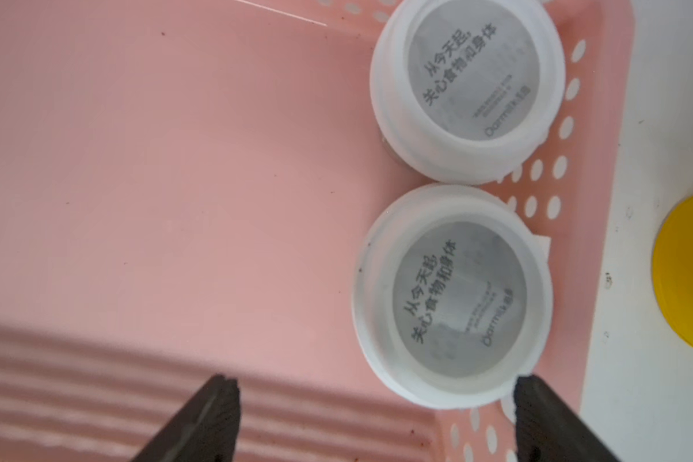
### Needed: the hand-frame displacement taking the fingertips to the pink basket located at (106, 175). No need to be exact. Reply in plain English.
Shift 13 centimetres to the left, 0 centimetres up and 11 centimetres forward.

